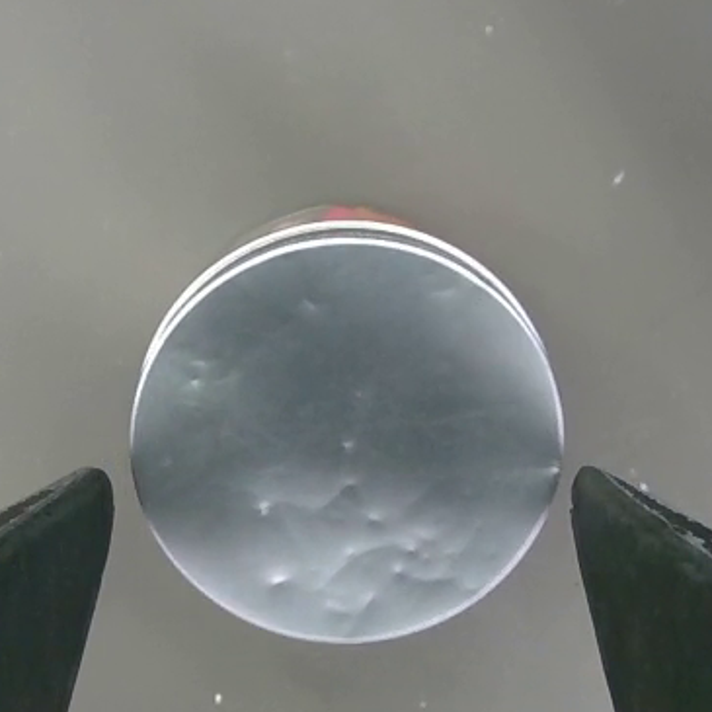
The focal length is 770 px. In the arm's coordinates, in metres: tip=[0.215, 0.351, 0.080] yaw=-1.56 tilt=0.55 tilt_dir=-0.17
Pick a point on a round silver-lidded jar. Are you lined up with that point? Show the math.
Round silver-lidded jar: pixel (350, 437)
Going straight down, the gripper lands at: (341, 489)
Error right in the image ≈ 0.002 m
Error up in the image ≈ 0.011 m
Image right, in the arm's axes = (cos(yaw), sin(yaw)) = (cos(-1.56), sin(-1.56)) = (0.011, -1.000)
Image up, in the arm's axes = (-sin(yaw), cos(yaw)) = (1.000, 0.011)
Move = error right × image right + error up × image up = 0.002 × (0.011, -1.000) + 0.011 × (1.000, 0.011) = (0.011, -0.002) m
New position = tip + move = (0.215, 0.351) + (0.011, -0.002) = (0.226, 0.349) m
Distance to move = √(0.011² + (-0.002)²) = 0.011 m
Lined up (within 0.02 m)? 0.011 < 0.02, so yes
